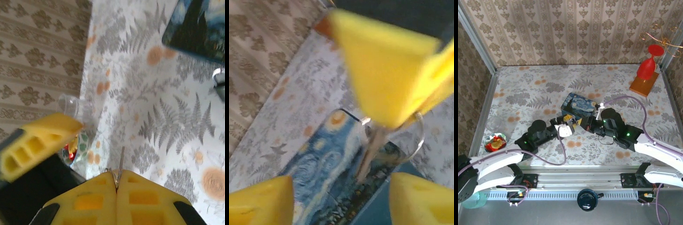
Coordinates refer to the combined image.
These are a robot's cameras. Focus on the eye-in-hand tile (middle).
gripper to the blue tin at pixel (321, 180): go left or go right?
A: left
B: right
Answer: A: left
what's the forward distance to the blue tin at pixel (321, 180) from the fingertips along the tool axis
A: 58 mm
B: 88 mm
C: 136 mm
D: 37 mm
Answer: C: 136 mm
